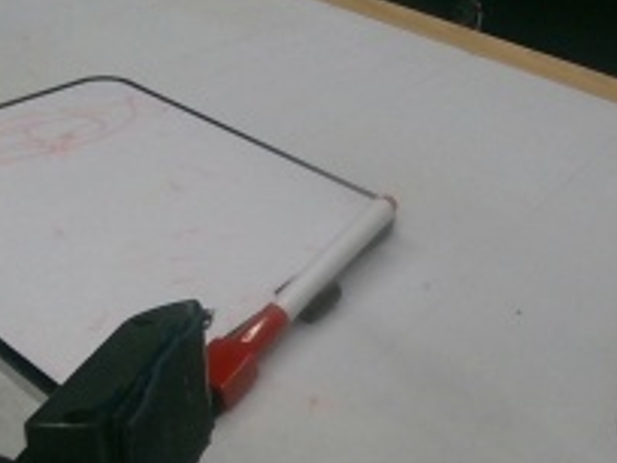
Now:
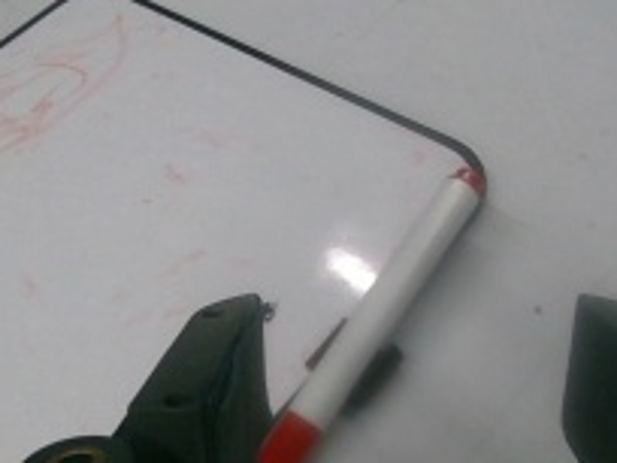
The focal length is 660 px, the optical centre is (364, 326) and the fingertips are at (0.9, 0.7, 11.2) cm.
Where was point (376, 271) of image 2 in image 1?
[323, 249]
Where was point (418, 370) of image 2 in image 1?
[348, 307]
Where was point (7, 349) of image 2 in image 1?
[40, 266]
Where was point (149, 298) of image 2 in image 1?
[157, 248]
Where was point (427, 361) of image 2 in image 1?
[355, 303]
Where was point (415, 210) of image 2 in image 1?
[350, 217]
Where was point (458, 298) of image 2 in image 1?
[376, 272]
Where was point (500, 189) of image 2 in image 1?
[401, 224]
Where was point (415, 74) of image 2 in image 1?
[348, 159]
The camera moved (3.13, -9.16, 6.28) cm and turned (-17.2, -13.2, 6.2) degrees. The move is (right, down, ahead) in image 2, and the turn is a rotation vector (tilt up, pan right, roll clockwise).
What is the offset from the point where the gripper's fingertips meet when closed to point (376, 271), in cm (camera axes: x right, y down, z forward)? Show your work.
In image 1: (323, 249)
Lens distortion: small
Without the rotation = (323, 249) rotated by (17.2, 13.2, -6.2) degrees = (460, 28)
Shift in y = 28 - 271 = -243 px
Pixels from centre = 28 - 326 = -298 px
Depth = (focal length × move down - pixels from centre × move ahead) / shift = (660 × (-9.16) - (-298) × 6.28) / (-243) = (-6045.6 - (-1871.44)) / (-243) = -4174.16 / (-243) = 17.2 cm
Right of the camera = (x - centre x) × depth / focal length = (376 - 364) × 17.2 / 660 = 0.3 cm
Down from the camera = (y - centre y) × depth / focal length = (271 - 326) × 17.2 / 660 = -1.4 cm
From the fingertips = (right, down, depth) - fingertips = (0.3, -1.4, 17.2) - (0.9, 0.7, 11.2) = (-0.6, -2.1, 6.0) cm
Between the fingers? no
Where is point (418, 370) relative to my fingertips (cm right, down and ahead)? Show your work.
In image 1: (348, 307)
Lens distortion: small
Without the rotation = (348, 307) rotated by (17.2, 13.2, -6.2) degrees = (493, 91)
Shift in y = 91 - 370 = -279 px
Pixels from centre = 91 - 326 = -235 px
Depth = (focal length × move down - pixels from centre × move ahead) / shift = (660 × (-9.16) - (-235) × 6.28) / (-279) = (-6045.6 - (-1475.8)) / (-279) = -4569.8 / (-279) = 16.4 cm
Right of the camera = (x - centre x) × depth / focal length = (418 - 364) × 16.4 / 660 = 1.3 cm
Down from the camera = (y - centre y) × depth / focal length = (370 - 326) × 16.4 / 660 = 1.1 cm
From the fingertips = (right, down, depth) - fingertips = (1.3, 1.1, 16.4) - (0.9, 0.7, 11.2) = (0.4, 0.4, 5.2) cm
Between the fingers? no
